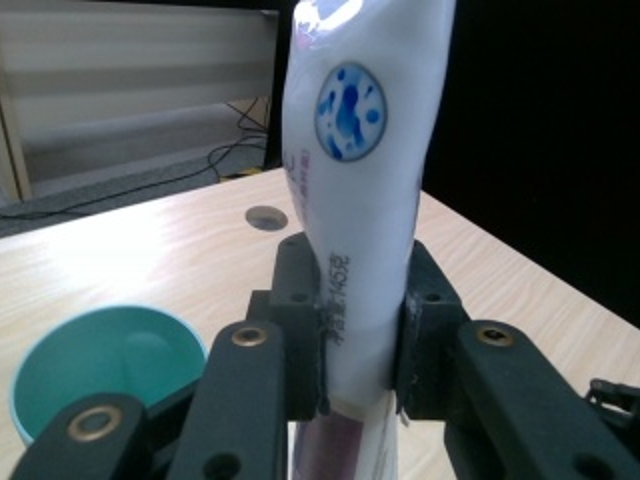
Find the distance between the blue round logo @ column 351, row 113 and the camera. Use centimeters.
6.7 cm

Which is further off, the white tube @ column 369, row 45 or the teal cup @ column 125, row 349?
the teal cup

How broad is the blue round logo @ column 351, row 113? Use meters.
0.011 m

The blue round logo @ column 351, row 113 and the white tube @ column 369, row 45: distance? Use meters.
0.010 m

